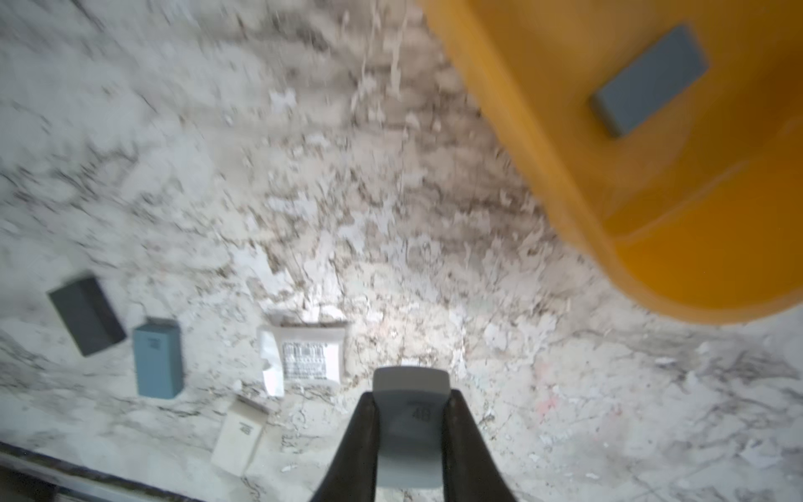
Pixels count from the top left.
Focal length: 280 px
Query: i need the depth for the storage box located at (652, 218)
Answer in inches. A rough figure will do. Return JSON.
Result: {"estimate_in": 6}
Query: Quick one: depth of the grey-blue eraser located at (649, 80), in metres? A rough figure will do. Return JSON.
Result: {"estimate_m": 0.13}
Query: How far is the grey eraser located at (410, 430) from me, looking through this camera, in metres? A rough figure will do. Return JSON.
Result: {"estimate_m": 0.09}
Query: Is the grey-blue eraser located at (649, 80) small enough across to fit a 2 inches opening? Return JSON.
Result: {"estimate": true}
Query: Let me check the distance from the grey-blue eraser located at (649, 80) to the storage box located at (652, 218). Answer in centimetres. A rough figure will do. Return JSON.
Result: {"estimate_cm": 6}
